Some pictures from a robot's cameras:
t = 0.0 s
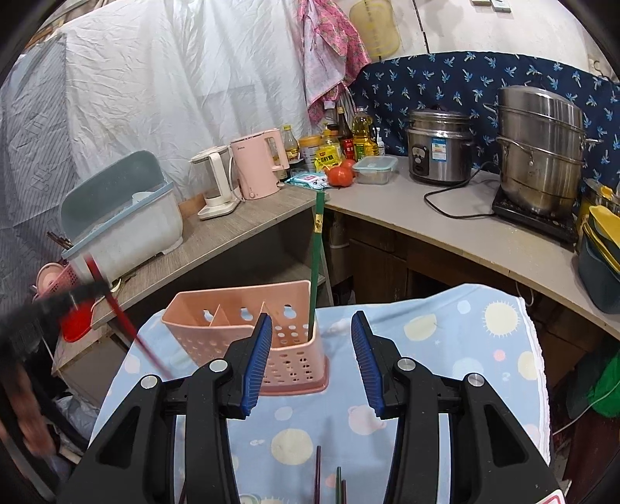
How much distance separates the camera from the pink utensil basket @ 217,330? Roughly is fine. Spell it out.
two hundred thirty-three millimetres
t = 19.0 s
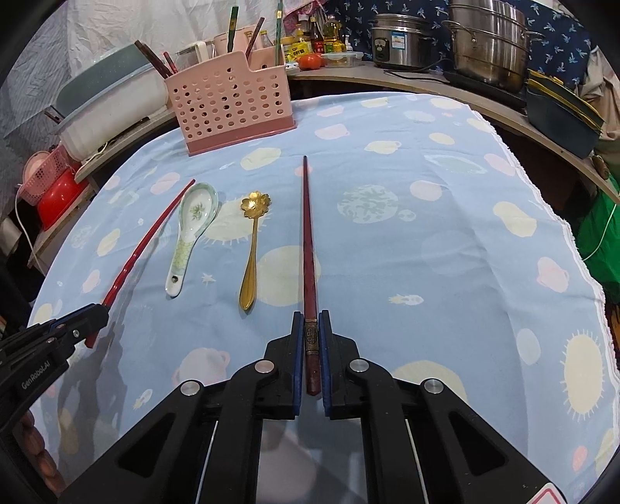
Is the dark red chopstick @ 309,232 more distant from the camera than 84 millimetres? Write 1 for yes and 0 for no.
1
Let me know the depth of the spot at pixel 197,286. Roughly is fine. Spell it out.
one hundred sixty-eight millimetres
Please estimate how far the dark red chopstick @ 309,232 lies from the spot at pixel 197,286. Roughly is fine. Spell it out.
ninety-six millimetres
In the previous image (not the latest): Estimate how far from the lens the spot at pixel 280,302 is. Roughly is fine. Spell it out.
two hundred eighty-nine millimetres
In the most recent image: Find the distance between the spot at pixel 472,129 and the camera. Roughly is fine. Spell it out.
two hundred fifty-eight millimetres
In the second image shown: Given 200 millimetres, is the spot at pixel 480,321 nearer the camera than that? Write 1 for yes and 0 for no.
1
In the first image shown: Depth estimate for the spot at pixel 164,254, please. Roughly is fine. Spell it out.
six hundred twenty-three millimetres
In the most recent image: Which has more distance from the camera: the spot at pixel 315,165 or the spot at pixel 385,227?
the spot at pixel 315,165
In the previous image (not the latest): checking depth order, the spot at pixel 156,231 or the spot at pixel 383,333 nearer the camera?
the spot at pixel 383,333
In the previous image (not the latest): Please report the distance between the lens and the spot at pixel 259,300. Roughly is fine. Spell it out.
two hundred ninety-one millimetres
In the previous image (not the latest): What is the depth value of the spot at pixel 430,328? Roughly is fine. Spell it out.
three hundred seventeen millimetres
